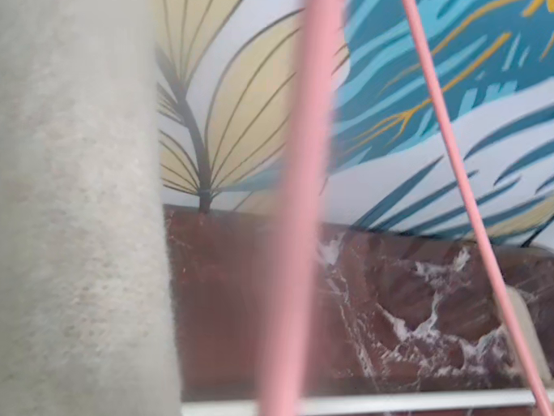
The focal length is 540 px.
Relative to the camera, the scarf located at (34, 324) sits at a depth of 11.9 centimetres.
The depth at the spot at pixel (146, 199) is 15.3 centimetres.
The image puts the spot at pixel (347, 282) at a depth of 52.7 centimetres.
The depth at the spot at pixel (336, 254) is 53.7 centimetres.
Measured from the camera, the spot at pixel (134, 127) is 16.0 centimetres away.
